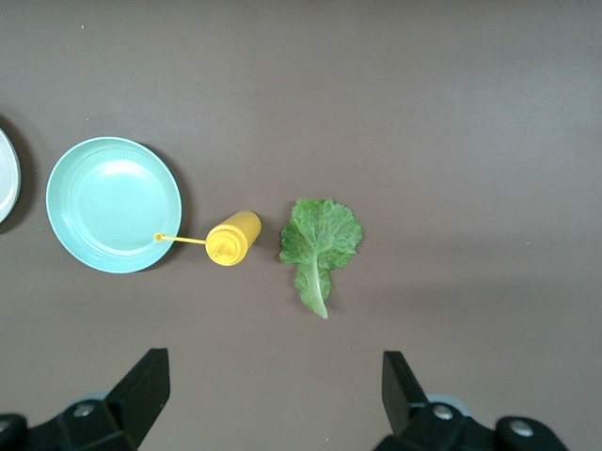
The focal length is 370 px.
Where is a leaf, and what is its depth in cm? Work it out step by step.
Position in the image: (323, 234)
Endpoints: (297, 288), (336, 203)
Span in the image = √((336 - 297)² + (288 - 203)²) = 94 px
Actual span ≈ 14.1 cm
Depth = focal length · actual span / span in the image = 370 · 14.1 / 94 = 55.5 cm
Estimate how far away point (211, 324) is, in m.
0.576
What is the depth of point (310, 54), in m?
0.506
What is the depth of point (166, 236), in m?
0.500
